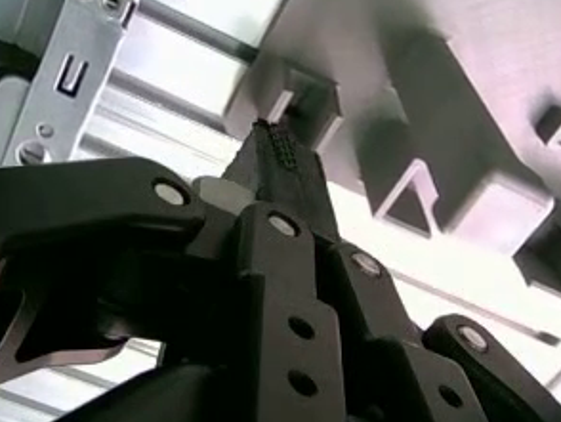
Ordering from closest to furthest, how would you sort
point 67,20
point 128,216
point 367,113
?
point 128,216 < point 67,20 < point 367,113

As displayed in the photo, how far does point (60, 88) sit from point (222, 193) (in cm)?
7.6

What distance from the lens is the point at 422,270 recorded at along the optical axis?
0.446 meters

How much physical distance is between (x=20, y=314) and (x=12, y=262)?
0.011 meters

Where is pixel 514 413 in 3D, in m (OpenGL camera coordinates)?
(0.034, -0.030, -0.113)

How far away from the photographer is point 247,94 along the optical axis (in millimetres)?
377

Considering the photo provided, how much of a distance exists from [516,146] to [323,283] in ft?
0.964

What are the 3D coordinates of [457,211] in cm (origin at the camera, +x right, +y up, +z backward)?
(5.7, 0.0, -25.1)

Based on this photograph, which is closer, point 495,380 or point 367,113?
point 495,380

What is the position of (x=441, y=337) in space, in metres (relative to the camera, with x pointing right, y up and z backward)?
(0.026, -0.020, -0.124)

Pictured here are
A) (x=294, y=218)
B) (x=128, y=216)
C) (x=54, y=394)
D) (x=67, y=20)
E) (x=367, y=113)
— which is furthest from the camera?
(x=54, y=394)

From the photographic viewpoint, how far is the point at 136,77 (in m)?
0.373

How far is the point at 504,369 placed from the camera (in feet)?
0.395

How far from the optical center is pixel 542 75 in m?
0.377

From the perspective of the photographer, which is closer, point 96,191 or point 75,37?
point 96,191

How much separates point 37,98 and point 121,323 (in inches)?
3.97

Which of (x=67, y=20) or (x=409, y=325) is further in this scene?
(x=67, y=20)

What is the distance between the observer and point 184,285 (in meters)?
0.115

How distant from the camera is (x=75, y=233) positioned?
3.94 inches

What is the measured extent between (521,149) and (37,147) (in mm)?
273

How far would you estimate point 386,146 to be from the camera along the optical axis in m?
0.385

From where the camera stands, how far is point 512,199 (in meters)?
0.247

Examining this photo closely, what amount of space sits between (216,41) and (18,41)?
0.580 feet
